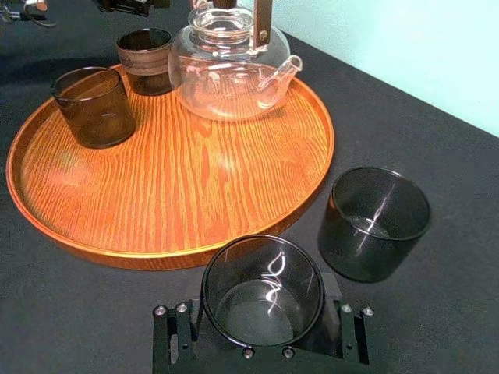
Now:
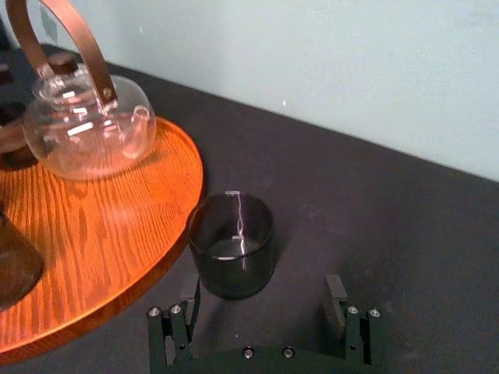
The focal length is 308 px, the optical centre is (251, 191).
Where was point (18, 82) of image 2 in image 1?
[154, 13]
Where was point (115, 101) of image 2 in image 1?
[265, 46]
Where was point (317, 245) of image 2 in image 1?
[453, 251]
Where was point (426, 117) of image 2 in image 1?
out of view
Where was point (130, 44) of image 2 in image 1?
out of view
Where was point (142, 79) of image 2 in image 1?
hidden
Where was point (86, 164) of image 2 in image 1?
[217, 104]
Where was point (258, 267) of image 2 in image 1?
[400, 256]
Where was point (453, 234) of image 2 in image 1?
out of view
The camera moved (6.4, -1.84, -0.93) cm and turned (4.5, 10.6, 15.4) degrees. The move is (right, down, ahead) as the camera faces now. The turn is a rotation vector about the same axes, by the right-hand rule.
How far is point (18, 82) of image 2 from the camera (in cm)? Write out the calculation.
Same point in image 1: (154, 13)
Lens distortion: small
With the camera's turn undone = (154, 13) rotated by (-4.5, -10.6, -15.4) degrees = (48, 70)
Disparity in x = 48 - 18 = 30 px
Pixels from centre = 48 - 251 = -203 px
Depth = (focal length * move right - pixels from centre * move ahead) / disparity = (308 * 6.4 - (-203) * (-0.93)) / 30 = (1971.2 - 188.79) / 30 = 1782.41 / 30 = 59.4 cm
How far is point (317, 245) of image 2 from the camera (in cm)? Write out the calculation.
Same point in image 1: (453, 251)
Lens distortion: small
With the camera's turn undone = (453, 251) rotated by (-4.5, -10.6, -15.4) degrees = (392, 225)
Disparity in x = 392 - 317 = 75 px
Pixels from centre = 392 - 251 = 141 px
Depth = (focal length * move right - pixels from centre * move ahead) / disparity = (308 * 6.4 - 141 * (-0.93)) / 75 = (1971.2 - (-131.13)) / 75 = 2102.33 / 75 = 28.0 cm
